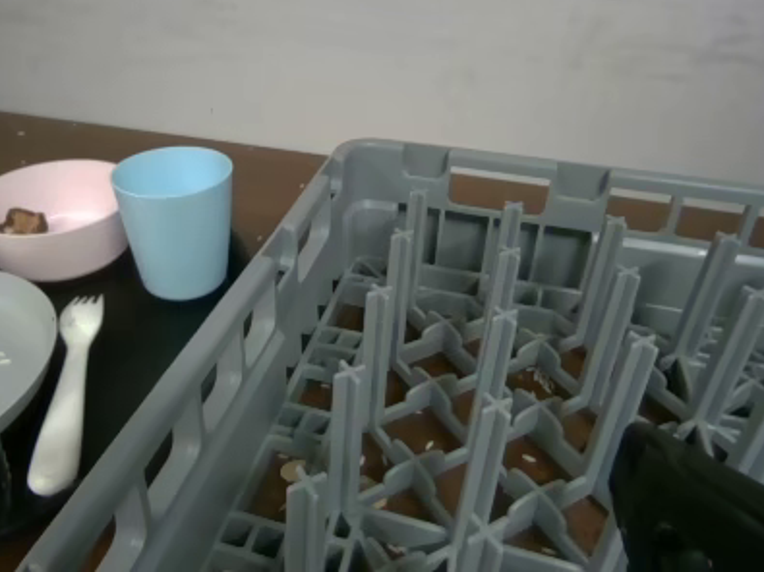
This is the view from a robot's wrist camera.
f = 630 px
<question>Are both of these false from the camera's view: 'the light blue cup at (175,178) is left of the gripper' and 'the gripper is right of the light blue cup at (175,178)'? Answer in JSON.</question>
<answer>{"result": "no"}</answer>
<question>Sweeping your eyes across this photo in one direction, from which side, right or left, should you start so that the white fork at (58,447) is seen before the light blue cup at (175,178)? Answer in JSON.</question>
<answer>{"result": "left"}</answer>
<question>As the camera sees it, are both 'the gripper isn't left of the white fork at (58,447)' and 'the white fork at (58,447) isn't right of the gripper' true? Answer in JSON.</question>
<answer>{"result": "yes"}</answer>
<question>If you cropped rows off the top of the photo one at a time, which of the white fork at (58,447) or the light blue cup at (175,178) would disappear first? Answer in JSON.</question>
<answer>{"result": "the light blue cup"}</answer>
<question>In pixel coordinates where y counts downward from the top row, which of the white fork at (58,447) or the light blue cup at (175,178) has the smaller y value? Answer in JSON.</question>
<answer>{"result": "the light blue cup"}</answer>
